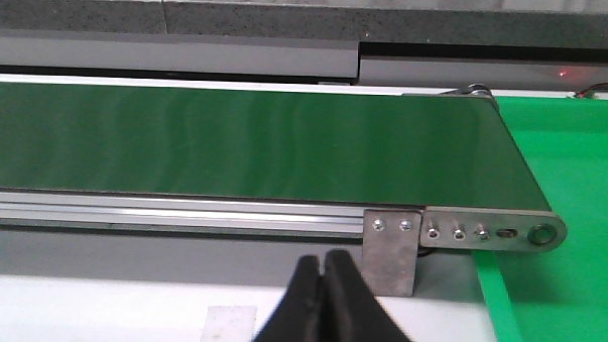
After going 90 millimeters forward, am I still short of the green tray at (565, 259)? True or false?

true

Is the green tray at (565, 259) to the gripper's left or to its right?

right

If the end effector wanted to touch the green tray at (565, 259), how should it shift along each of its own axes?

167 millimeters right; 120 millimeters down; 205 millimeters forward

